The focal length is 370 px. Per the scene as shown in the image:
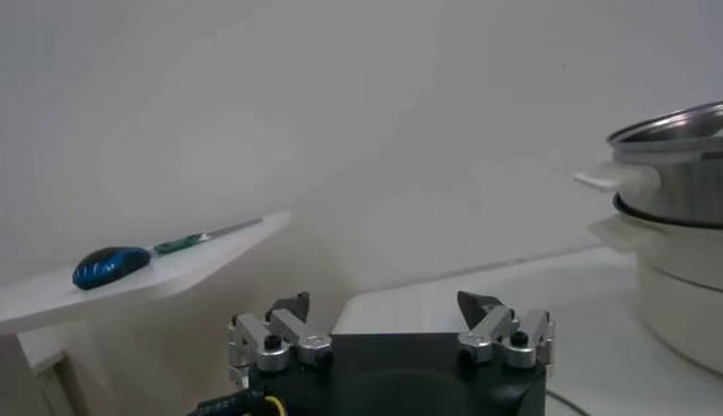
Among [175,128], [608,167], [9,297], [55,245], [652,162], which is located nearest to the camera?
[652,162]

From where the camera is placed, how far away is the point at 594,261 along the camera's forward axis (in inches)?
24.09

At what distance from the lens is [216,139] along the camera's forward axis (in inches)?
28.77

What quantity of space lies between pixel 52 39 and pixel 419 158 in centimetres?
75.1

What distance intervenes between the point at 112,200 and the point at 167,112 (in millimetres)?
238

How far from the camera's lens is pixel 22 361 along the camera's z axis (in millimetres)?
671

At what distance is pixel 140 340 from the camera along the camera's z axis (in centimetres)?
89.7

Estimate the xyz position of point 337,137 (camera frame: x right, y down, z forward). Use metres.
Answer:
(-0.046, -0.143, 0.698)

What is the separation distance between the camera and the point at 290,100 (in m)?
0.694

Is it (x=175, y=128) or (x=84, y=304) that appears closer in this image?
(x=84, y=304)

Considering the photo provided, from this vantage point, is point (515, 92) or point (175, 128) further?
point (175, 128)

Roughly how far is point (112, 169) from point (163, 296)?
1.858ft

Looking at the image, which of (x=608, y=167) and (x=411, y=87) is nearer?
(x=608, y=167)

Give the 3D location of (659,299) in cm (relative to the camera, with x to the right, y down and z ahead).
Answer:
(28.8, 8.2, 35.7)

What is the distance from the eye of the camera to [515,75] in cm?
63.2

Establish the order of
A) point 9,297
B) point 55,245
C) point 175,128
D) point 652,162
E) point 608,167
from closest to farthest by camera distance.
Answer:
point 652,162 < point 608,167 < point 9,297 < point 175,128 < point 55,245

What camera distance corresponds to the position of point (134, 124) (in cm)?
74.5

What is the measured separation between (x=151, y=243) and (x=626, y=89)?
3.135 ft

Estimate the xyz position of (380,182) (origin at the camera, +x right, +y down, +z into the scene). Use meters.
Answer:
(0.035, -0.060, 0.706)

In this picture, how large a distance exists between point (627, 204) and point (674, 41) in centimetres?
41.0

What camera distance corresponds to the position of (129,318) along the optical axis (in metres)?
0.882

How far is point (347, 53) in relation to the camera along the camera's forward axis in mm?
661

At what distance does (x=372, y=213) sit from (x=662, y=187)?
0.473 metres
